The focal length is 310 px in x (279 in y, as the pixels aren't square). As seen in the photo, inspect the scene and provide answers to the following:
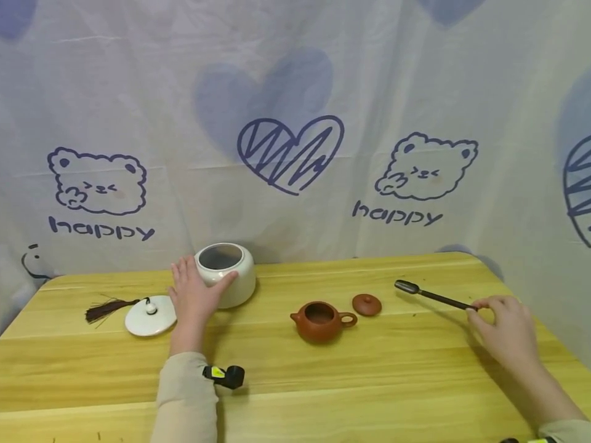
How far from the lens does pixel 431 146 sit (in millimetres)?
593

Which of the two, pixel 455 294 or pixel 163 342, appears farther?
pixel 455 294

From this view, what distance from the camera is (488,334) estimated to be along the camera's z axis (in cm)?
48.0

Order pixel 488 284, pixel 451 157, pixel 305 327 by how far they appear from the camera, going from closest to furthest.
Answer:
pixel 305 327 < pixel 451 157 < pixel 488 284

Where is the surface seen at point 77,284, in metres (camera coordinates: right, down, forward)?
(-0.493, 0.158, 0.660)

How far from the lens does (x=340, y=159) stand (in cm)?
58.3

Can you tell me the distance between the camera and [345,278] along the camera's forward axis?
697 millimetres

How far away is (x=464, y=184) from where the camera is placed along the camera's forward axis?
658 millimetres

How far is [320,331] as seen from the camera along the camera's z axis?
54.0 centimetres

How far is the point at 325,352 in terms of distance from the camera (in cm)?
53.3

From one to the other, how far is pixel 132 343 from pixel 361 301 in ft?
1.430

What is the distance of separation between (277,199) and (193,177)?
0.168 meters

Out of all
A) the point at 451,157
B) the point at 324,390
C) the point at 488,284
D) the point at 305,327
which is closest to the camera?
the point at 324,390

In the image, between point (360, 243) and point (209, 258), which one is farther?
point (360, 243)

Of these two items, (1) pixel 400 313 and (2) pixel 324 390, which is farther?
(1) pixel 400 313

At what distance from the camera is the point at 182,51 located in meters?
0.426

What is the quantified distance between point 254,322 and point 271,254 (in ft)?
0.608

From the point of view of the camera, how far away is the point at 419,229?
2.374 feet

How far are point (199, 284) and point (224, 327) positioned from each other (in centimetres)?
11.7

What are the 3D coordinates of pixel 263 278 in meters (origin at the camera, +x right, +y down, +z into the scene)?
(-0.073, 0.142, 0.692)

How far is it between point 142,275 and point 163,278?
0.193ft

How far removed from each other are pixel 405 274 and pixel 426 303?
3.78 inches

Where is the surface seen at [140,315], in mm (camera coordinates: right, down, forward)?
(-293, 198, 561)
